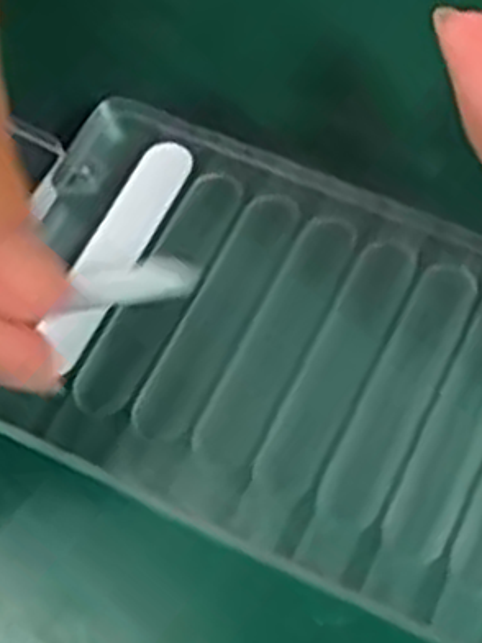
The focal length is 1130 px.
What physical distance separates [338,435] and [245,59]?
90mm

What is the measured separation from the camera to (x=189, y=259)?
0.693 ft

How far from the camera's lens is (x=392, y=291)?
205mm

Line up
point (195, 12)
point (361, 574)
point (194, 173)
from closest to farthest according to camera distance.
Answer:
1. point (361, 574)
2. point (194, 173)
3. point (195, 12)

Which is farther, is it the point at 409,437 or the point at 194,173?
the point at 194,173

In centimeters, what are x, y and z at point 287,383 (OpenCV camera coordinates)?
(0.8, 1.1, 20.0)

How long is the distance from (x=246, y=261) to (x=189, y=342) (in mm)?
19

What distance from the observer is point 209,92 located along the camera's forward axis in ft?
0.783

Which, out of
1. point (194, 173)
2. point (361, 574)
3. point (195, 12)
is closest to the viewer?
point (361, 574)

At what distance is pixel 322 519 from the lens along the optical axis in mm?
191

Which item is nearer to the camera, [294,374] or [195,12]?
[294,374]

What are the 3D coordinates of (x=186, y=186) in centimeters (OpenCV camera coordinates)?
(-1.1, -2.6, 21.9)

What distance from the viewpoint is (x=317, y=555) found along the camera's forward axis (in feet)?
0.619

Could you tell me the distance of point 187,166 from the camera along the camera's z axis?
220 mm

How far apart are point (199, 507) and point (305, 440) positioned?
2.1cm

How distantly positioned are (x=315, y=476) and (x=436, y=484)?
21 millimetres

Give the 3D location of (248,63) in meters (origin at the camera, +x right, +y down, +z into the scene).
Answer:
(0.002, -0.056, 0.242)

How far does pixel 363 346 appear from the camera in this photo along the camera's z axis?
7.93 inches

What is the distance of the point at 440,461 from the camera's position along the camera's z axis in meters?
0.193

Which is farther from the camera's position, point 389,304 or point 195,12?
point 195,12

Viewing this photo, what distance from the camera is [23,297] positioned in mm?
170

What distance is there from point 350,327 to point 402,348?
10mm

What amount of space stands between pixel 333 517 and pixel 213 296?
46mm
